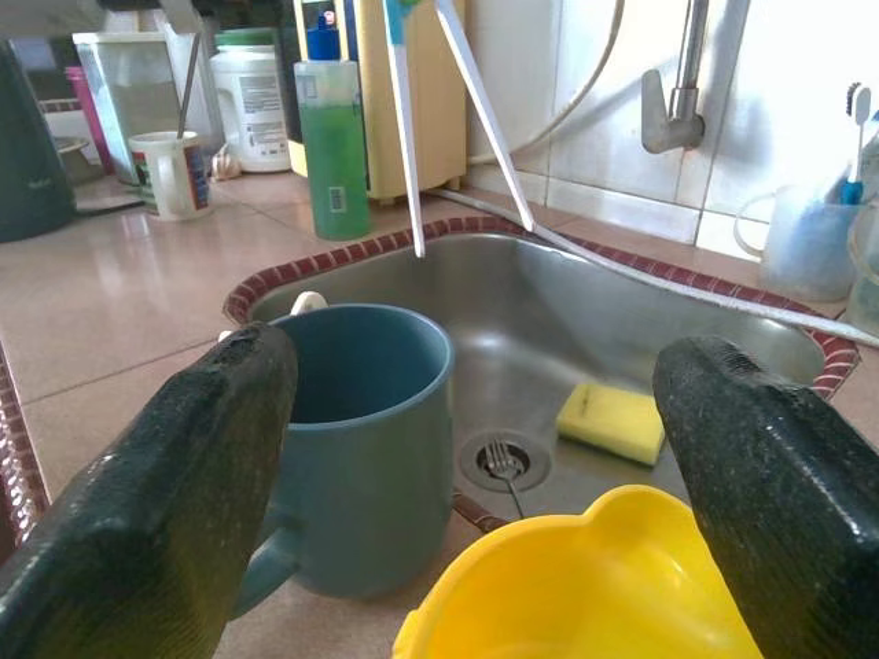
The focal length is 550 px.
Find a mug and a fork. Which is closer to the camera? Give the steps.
Mug: at (169, 165), depth: about 62.1 cm
Fork: at (501, 466), depth: about 51.7 cm
Compare the depths: 51.7 < 62.1
Closer to the camera: fork
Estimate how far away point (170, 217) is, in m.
0.654
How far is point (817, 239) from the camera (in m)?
0.415
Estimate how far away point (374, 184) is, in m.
0.633
